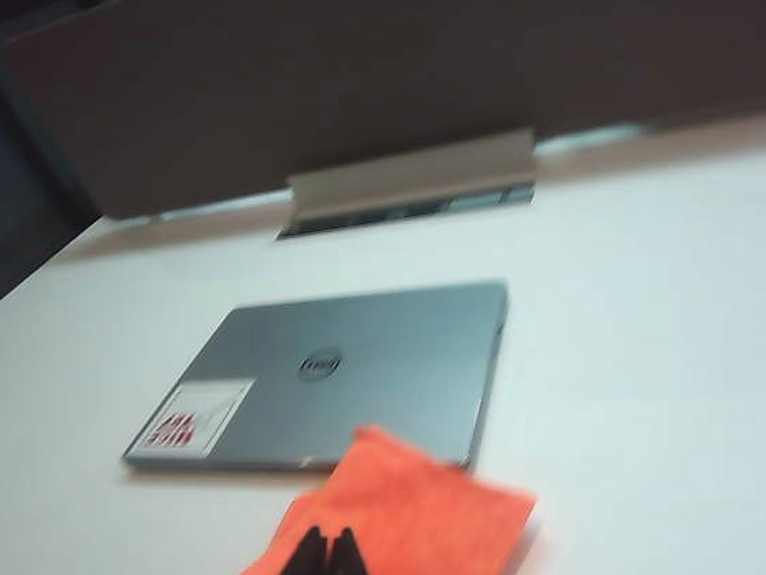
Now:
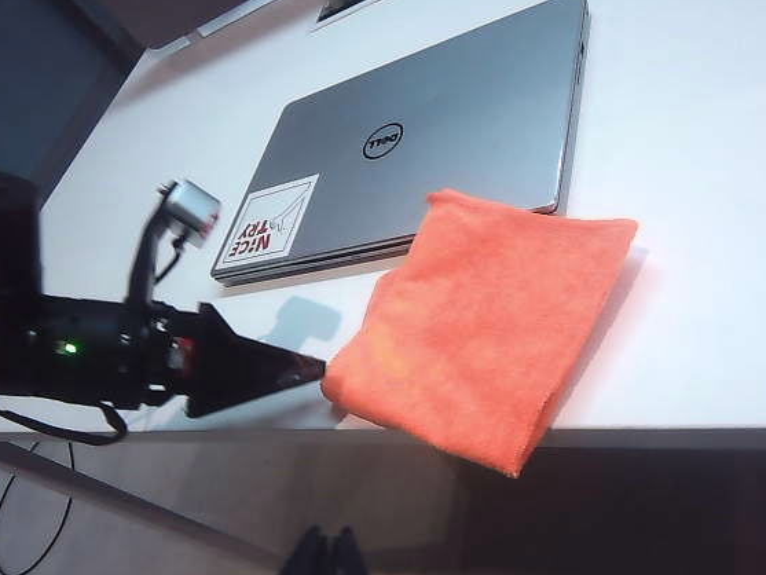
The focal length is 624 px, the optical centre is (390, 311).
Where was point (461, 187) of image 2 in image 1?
[386, 427]
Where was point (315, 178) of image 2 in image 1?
[250, 383]
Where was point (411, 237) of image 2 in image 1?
[333, 465]
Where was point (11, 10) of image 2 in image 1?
out of view
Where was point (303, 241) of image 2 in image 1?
[225, 446]
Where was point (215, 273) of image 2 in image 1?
[125, 460]
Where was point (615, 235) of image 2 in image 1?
[516, 506]
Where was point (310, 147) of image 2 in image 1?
[250, 354]
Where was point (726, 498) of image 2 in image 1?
out of view
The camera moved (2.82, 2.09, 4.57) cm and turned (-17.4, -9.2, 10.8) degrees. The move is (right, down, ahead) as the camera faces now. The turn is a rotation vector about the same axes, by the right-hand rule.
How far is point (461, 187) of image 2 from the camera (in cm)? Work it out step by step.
Same point in image 1: (386, 427)
Lens distortion: small
Corrected for the turn = (386, 427) rotated by (17.4, 9.2, -10.8) degrees = (491, 226)
Shift in y = 226 − 187 = 39 px
Pixels from centre = 226 − 311 = -85 px
Depth = (focal length × move down − pixels from centre × move ahead) ÷ shift = (624 × 2.09 − (-85) × 4.57) ÷ 39 = (1304.16 − (-388.45)) ÷ 39 = 1692.61 ÷ 39 = 43.4 cm
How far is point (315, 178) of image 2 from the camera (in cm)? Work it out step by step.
Same point in image 1: (250, 383)
Lens distortion: small
Corrected for the turn = (250, 383) rotated by (17.4, 9.2, -10.8) degrees = (350, 208)
Shift in x = 350 − 315 = 35 px
Pixels from centre = 350 − 390 = -40 px
Depth = (focal length × move right − pixels from centre × move ahead) ÷ shift = (624 × 2.82 − (-40) × 4.57) ÷ 35 = (1759.68 − (-182.8)) ÷ 35 = 1942.48 ÷ 35 = 55.5 cm
